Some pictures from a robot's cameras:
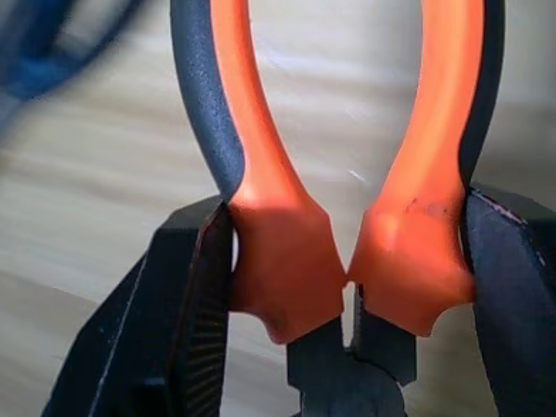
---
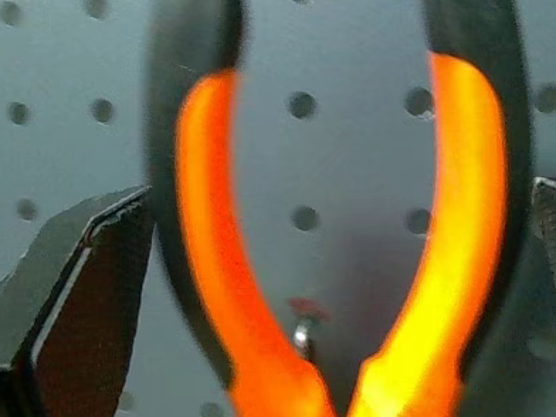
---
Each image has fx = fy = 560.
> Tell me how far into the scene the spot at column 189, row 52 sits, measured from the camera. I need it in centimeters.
7.9
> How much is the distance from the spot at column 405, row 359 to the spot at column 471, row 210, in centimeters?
2.7
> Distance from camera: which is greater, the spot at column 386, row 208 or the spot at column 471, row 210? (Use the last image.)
spot at column 386, row 208
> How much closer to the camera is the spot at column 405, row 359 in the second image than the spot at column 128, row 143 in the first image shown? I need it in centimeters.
8.4
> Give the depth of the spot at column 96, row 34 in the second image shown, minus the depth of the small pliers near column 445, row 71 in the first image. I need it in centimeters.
7.1
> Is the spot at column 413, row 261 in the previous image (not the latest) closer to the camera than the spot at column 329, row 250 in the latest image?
yes
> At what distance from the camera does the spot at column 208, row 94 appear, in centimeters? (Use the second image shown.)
8.3
